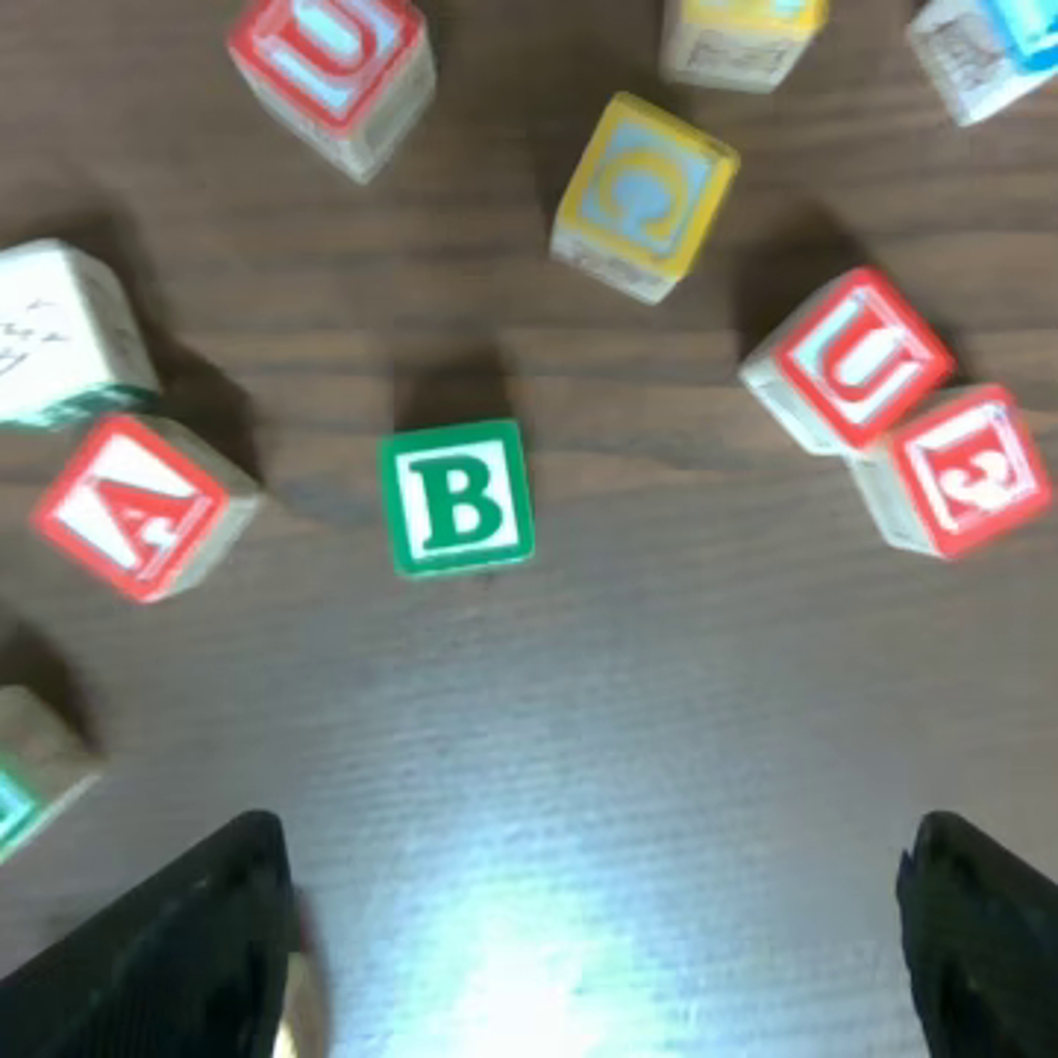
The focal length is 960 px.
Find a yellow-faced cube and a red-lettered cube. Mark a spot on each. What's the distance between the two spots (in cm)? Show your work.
Yellow-faced cube: pixel (656, 171), depth ≈ 20.1 cm
Red-lettered cube: pixel (853, 362), depth ≈ 20.7 cm
Offset across the image ≈ 5.8 cm
Depth offset = 20.7 - 20.1 = 0.6 cm
Total distance = sqrt(offset across the image^2 + depth offset^2) = sqrt(5.8^2 + 0.6^2) = 5.8 cm
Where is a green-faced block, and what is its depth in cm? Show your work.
Location: (454, 471)
Edge pixels: (447, 426), (467, 572)
Apparent span = sqrt((467 - 447)^2 + (572 - 426)^2) = 147 px
Actual span ≈ 3.1 cm
Distance from the camera = focal length * actual span / apparent span = 960 * 3.1 / 147 = 20.2 cm
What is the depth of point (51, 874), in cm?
22.9
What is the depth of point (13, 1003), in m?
0.06
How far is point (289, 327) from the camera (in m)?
0.23
